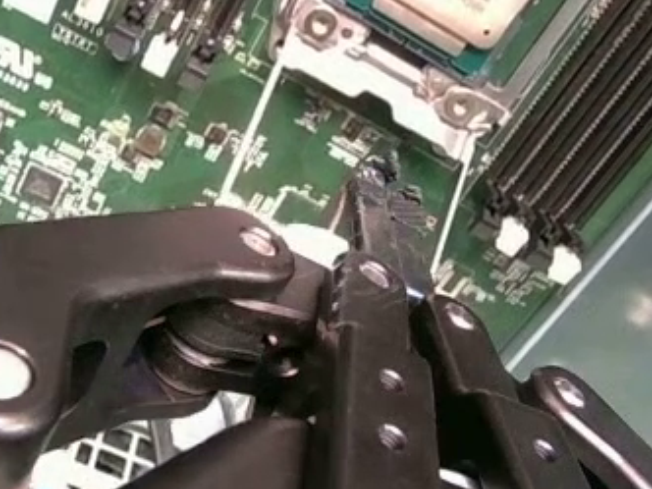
The spot at [293, 248] or the green motherboard at [44, 18]: which one is nearer the camera?
spot at [293, 248]

distance camera the silvery cpu cover at [366, 54]
Give it in cm. Leave out the unit.
21.5

Is the spot at [244, 466] set back farther from the camera than the spot at [342, 18]?
No.

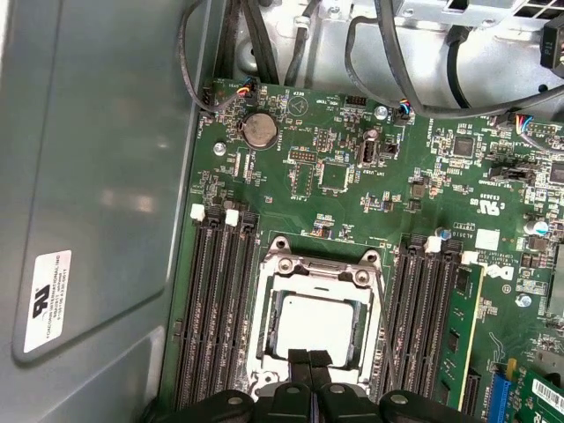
The spot at [321, 30] or the spot at [134, 366]: which one is nearer the camera?
spot at [134, 366]

distance camera the cpu cover at [266, 327]
Give it in cm. Leave out the unit.
21.1

Is the spot at [311, 100] set back farther from the camera than the spot at [71, 152]?
Yes.

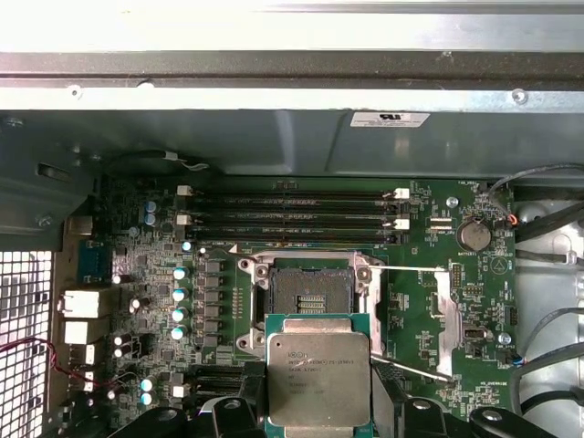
The spot at [548, 380] or the spot at [554, 63]: which one is nearer the camera?
spot at [554, 63]

distance camera the cpu cover at [444, 306]
Give it in cm. Leave out the unit.
24.9

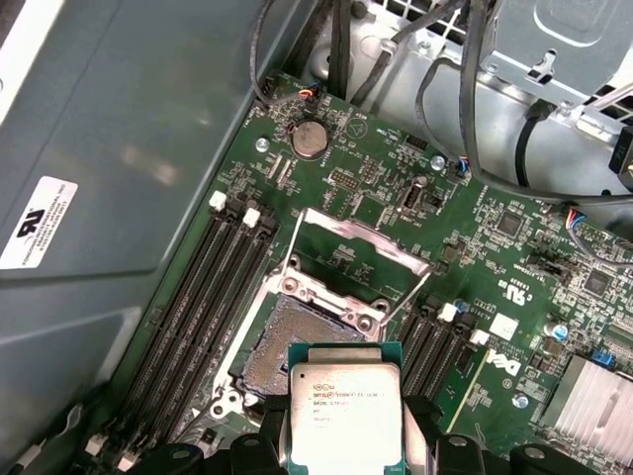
The chip at [344, 416] or the spot at [428, 347]: which one is nearer the camera?
chip at [344, 416]

distance camera the metal cover at [366, 236]
Give it in cm. Leave out the unit.
22.0

